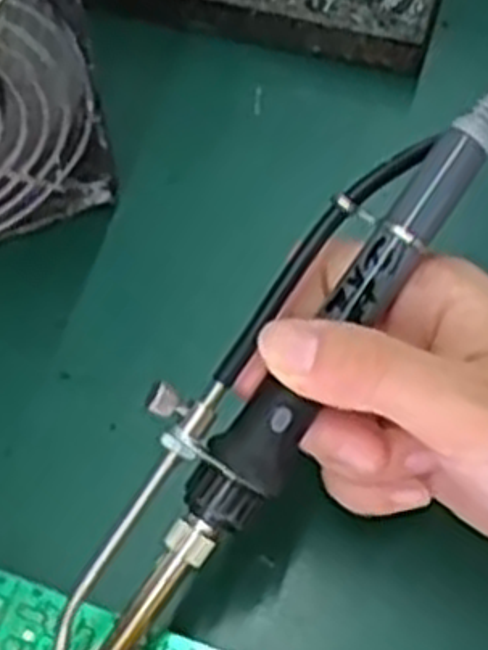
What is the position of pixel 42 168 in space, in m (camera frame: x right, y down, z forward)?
(-0.062, -0.048, 0.364)

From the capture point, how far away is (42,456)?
354 millimetres

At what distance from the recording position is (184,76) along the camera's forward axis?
1.372ft

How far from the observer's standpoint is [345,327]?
284 mm

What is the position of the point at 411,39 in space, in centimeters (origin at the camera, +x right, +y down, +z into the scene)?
(5.9, -10.0, 41.2)

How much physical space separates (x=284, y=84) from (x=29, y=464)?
0.165m

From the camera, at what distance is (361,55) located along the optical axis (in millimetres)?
417

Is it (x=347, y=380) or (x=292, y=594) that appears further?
(x=292, y=594)

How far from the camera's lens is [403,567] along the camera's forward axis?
0.330 meters

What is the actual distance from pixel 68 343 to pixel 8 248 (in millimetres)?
42

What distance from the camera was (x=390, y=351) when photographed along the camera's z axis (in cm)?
28.0

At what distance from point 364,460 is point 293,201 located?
121 mm

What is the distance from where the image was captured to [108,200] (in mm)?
388

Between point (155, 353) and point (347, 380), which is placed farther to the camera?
point (155, 353)

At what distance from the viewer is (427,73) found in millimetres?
424

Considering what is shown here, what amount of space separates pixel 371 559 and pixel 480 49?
0.207 m

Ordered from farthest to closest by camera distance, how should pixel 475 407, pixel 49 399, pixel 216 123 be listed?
pixel 216 123
pixel 49 399
pixel 475 407

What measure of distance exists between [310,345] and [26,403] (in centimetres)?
11.6

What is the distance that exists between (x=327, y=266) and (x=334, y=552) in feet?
0.283

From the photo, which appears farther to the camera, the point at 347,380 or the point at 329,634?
the point at 329,634

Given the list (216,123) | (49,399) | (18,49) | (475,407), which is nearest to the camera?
(475,407)

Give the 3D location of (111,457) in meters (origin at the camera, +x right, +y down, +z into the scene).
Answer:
(-0.041, 0.041, 0.353)

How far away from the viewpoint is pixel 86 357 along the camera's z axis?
36.6 centimetres
